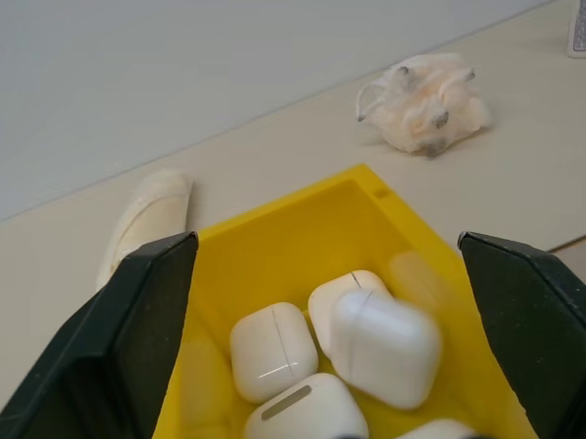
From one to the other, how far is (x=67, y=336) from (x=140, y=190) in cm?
33.8

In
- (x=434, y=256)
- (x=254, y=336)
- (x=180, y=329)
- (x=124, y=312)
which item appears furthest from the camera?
(x=254, y=336)

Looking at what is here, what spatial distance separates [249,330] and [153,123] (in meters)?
0.36

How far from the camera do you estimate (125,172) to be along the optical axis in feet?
1.61

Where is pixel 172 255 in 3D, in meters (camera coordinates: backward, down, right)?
(-0.083, 0.008, -0.026)

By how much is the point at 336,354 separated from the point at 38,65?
447 millimetres

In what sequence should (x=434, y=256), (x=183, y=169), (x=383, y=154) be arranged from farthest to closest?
(x=183, y=169) → (x=383, y=154) → (x=434, y=256)

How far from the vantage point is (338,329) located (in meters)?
0.17

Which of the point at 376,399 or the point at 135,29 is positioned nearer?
the point at 376,399

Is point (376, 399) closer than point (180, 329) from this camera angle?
No

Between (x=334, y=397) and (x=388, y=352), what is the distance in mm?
30

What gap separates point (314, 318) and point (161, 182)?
0.811 feet

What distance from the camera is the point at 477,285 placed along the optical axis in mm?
95

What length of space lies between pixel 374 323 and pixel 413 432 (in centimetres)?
4.2

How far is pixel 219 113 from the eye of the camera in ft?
1.59

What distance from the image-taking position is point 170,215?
1.077 ft

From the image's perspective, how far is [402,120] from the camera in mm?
302

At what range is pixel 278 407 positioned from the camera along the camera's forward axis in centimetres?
16.1

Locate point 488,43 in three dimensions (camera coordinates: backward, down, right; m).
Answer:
(-0.490, -0.222, 0.247)

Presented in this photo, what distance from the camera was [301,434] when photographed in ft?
0.48

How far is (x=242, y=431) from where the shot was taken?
16.3 cm

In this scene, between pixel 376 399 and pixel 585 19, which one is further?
pixel 585 19

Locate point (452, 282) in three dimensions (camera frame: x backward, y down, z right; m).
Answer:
(-0.124, 0.020, 0.051)
